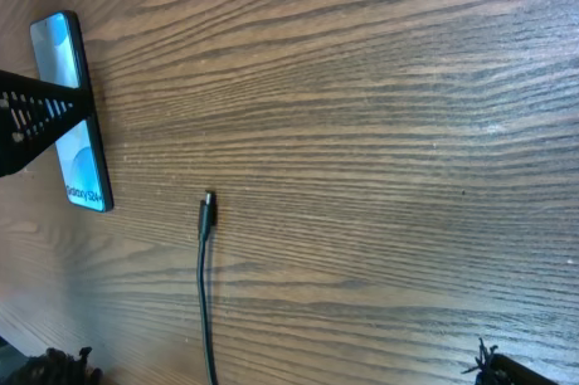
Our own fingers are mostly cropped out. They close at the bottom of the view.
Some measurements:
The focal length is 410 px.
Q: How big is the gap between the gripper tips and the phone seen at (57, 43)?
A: Estimated at 341 mm.
